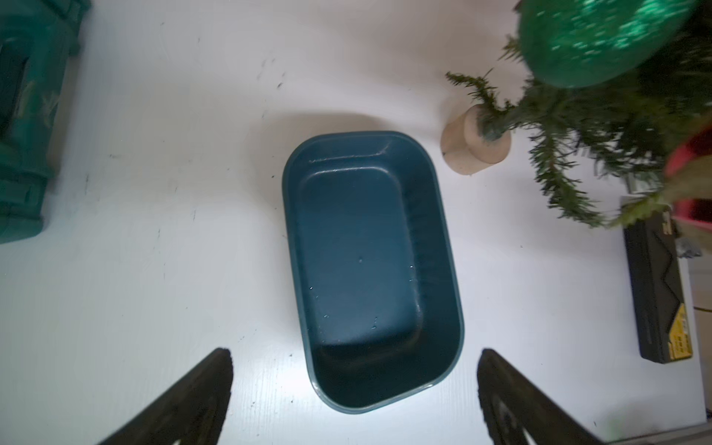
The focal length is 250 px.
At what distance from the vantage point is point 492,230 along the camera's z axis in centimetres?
36.3

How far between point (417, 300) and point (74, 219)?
0.369m

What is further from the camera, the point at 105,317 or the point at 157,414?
the point at 105,317

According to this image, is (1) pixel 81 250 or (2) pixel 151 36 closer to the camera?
(1) pixel 81 250

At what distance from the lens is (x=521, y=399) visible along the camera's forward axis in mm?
70

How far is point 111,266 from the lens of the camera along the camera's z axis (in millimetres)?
241

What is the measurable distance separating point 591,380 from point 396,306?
1.134ft

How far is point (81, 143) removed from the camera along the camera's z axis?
242 mm

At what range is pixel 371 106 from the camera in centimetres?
33.2

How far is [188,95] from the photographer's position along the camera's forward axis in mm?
273

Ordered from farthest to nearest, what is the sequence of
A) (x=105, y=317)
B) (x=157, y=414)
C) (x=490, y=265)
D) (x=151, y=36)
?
1. (x=490, y=265)
2. (x=151, y=36)
3. (x=105, y=317)
4. (x=157, y=414)

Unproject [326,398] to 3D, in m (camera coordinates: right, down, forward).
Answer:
(-0.025, 0.140, 0.212)

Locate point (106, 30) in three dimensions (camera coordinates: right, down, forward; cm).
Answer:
(-25.9, -18.7, 25.8)

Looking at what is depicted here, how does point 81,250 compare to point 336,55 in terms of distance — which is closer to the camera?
point 81,250

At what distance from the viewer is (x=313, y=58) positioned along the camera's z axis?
0.318 meters

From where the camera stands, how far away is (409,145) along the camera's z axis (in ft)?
0.910

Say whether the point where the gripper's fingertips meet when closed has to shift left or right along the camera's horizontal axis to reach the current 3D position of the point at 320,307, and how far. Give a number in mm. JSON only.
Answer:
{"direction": "left", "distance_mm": 40}

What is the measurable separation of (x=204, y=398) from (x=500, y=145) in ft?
1.208

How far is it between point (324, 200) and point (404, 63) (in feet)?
0.737

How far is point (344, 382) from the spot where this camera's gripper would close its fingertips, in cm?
19.6

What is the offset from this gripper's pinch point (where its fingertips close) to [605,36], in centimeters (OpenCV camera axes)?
(9.7, -11.8, 0.1)

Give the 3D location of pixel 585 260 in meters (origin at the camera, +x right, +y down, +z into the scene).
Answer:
(0.377, 0.059, 0.406)

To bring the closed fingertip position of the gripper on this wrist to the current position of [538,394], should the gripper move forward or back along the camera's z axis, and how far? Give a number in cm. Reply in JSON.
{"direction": "back", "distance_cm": 2.4}

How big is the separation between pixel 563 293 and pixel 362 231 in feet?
1.105

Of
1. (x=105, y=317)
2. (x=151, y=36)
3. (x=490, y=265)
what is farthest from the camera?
(x=490, y=265)

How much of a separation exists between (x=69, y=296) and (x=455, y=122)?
0.457 m

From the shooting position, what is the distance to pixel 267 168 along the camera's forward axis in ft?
0.943
